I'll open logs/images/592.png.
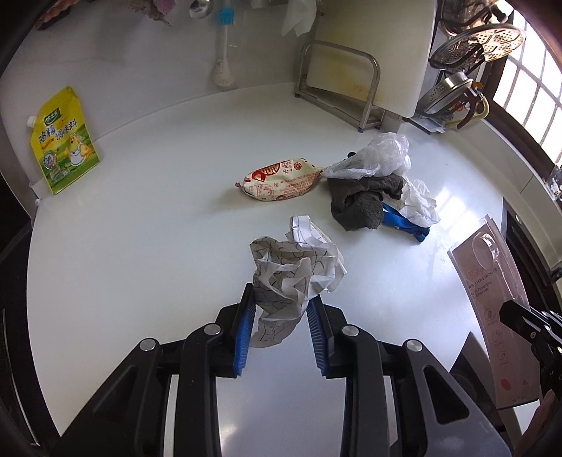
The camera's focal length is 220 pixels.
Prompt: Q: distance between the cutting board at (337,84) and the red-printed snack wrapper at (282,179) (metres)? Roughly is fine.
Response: 0.31 metres.

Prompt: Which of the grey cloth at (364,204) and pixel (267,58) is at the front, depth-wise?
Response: The grey cloth at (364,204).

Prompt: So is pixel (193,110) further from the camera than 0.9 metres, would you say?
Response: No.

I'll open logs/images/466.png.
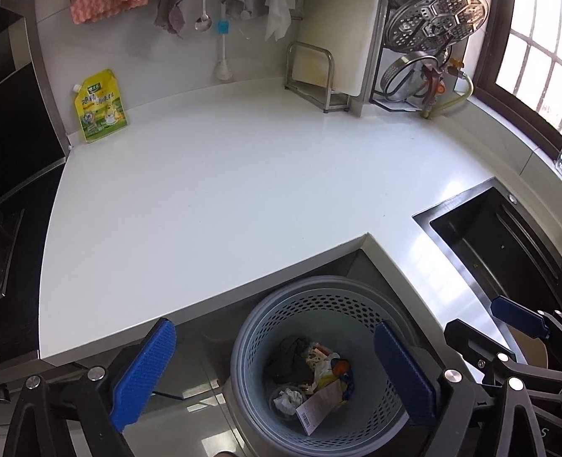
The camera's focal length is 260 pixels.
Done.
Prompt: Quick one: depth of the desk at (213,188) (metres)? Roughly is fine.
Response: 0.39 metres.

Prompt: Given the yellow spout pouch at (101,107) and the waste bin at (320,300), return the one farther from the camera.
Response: The yellow spout pouch.

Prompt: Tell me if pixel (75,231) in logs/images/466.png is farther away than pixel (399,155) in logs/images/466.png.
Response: No.

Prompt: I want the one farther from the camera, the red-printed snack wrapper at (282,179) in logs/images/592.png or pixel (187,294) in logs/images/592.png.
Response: The red-printed snack wrapper at (282,179) in logs/images/592.png.

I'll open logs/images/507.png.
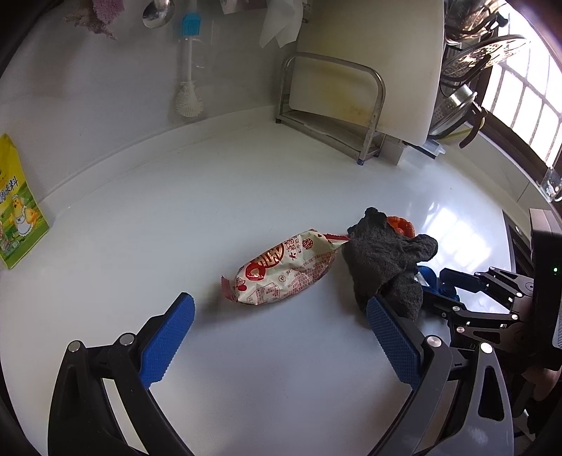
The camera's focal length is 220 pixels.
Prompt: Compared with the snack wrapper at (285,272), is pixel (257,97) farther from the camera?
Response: Yes.

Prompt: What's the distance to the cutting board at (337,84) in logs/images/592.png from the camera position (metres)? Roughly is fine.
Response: 0.37 metres.

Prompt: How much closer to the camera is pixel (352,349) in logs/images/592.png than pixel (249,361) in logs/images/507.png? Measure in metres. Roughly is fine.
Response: 0.07 metres.

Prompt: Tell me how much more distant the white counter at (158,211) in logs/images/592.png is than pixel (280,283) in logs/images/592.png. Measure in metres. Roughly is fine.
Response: 0.13 metres.

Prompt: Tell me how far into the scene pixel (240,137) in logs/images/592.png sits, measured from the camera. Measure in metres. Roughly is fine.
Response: 0.33 metres.

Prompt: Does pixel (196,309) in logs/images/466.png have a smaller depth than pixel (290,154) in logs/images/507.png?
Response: Yes.

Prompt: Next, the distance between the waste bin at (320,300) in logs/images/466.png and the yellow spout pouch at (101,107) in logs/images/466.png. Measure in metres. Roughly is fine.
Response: 0.68 metres.

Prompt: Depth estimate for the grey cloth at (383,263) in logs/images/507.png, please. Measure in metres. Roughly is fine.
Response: 0.16 metres.

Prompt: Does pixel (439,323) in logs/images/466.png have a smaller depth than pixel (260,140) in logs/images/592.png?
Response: Yes.

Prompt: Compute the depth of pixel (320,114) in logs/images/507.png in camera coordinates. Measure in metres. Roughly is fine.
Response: 0.35 metres.

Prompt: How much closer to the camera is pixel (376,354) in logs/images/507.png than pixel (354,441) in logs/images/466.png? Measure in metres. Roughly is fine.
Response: 0.10 metres.

